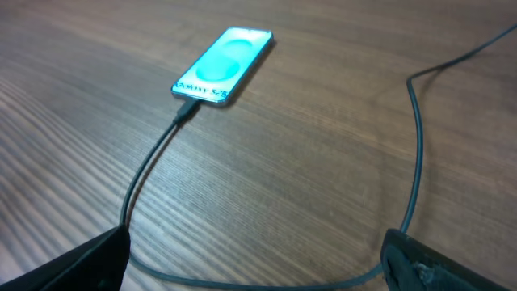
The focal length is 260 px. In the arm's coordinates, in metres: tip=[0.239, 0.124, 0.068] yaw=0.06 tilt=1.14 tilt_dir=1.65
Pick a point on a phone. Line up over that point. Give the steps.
Phone: pixel (208, 83)
Where the gripper would land: (262, 290)
Offset right in the picture: about -0.055 m
Offset up in the picture: about 0.197 m
Picture right, in the arm's axes = (cos(yaw), sin(yaw)) = (cos(0.06), sin(0.06)) = (0.998, 0.060)
Picture up, in the arm's axes = (-sin(yaw), cos(yaw)) = (-0.060, 0.998)
Move = offset right * picture right + offset up * picture up = -0.055 * (0.998, 0.060) + 0.197 * (-0.060, 0.998) = (-0.067, 0.193) m
New position = tip + move = (0.239, 0.124) + (-0.067, 0.193) = (0.172, 0.317) m
Distance to move = sqrt((-0.067)^2 + 0.193^2) = 0.204 m
Lined up before the move (within 0.02 m)? 0.204 >= 0.02, so no
